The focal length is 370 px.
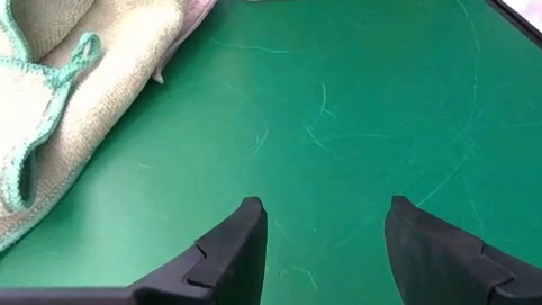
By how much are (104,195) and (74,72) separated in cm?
6.4

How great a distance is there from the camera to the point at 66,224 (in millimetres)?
175

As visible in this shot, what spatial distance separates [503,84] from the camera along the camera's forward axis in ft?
0.839

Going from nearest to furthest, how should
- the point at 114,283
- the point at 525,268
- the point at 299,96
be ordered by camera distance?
1. the point at 525,268
2. the point at 114,283
3. the point at 299,96

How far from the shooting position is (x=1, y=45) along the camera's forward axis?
0.181 meters

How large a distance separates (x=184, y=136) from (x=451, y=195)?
6.13 inches

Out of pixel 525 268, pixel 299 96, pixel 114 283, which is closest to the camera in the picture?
pixel 525 268

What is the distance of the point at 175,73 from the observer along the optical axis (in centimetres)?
23.2

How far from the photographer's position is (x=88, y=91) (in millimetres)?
189

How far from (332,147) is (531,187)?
12.4cm

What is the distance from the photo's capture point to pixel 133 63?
0.200m

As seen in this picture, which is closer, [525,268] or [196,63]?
[525,268]

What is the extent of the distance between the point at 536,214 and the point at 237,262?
20.7 centimetres

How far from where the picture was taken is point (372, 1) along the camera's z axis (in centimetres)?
30.0

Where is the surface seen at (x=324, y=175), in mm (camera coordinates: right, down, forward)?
(30, 13, 203)

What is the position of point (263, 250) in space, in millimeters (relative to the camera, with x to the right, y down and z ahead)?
(-2, 26, 97)

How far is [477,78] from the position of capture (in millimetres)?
258

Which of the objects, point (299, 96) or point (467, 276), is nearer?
point (467, 276)

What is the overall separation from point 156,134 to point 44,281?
8.7 centimetres

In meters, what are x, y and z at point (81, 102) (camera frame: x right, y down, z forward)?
(-0.094, -0.025, 0.186)

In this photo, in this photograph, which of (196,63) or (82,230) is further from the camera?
(196,63)

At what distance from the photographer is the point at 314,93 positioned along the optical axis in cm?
23.6

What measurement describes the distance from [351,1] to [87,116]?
0.726 feet
